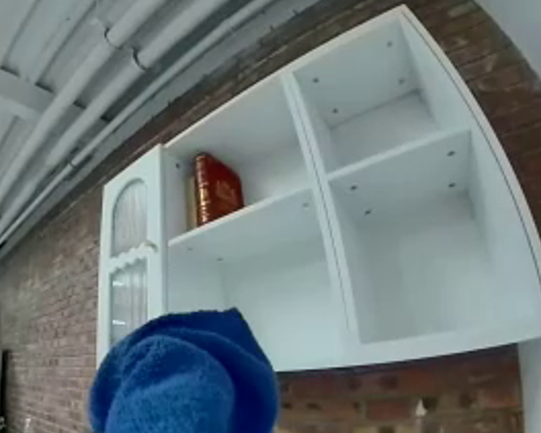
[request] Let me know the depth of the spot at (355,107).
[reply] 865 millimetres
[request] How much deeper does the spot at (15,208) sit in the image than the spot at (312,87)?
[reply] 1089 millimetres
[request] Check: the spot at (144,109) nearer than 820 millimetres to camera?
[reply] no
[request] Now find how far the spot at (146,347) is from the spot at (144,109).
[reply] 1720 millimetres
